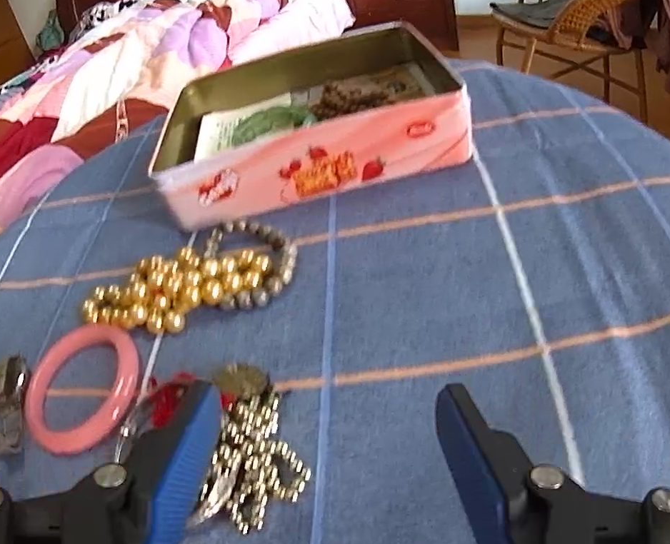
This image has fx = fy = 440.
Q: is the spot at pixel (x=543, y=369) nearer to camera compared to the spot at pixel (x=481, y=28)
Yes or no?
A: Yes.
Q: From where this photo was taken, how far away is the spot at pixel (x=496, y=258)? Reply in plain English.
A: Estimated at 204 millimeters.
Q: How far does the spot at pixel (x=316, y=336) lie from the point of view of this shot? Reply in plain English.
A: 196 millimeters.
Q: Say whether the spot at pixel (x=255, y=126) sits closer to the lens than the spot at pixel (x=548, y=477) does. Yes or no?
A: No.
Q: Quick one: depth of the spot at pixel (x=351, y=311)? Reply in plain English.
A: About 202 millimeters from the camera.
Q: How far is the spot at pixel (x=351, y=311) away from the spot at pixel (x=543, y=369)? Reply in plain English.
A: I'd say 90 millimeters.
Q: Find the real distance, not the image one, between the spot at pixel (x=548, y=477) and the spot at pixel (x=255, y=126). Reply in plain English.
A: Estimated: 310 millimeters.
